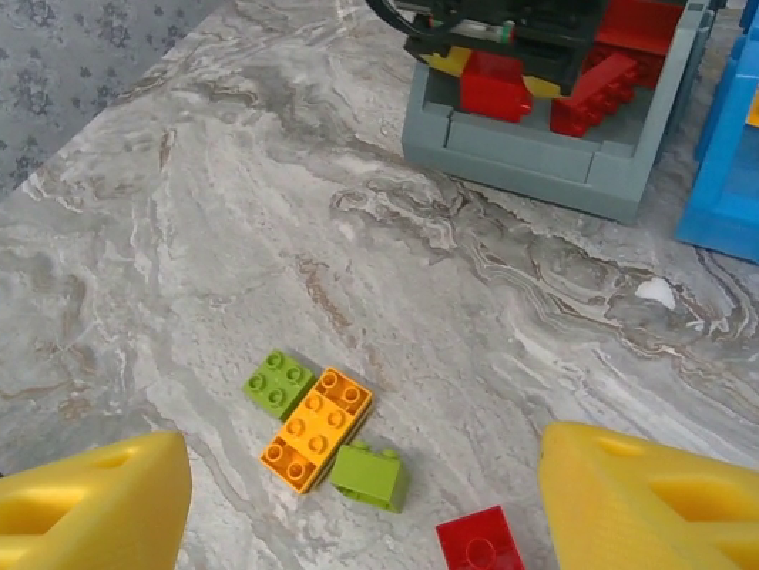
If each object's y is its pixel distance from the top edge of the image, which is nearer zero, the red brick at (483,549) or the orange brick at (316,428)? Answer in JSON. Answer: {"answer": "the orange brick"}
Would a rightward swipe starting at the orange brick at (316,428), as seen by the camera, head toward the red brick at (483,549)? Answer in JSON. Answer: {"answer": "yes"}
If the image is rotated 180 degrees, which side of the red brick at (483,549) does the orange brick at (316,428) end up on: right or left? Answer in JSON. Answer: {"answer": "right"}
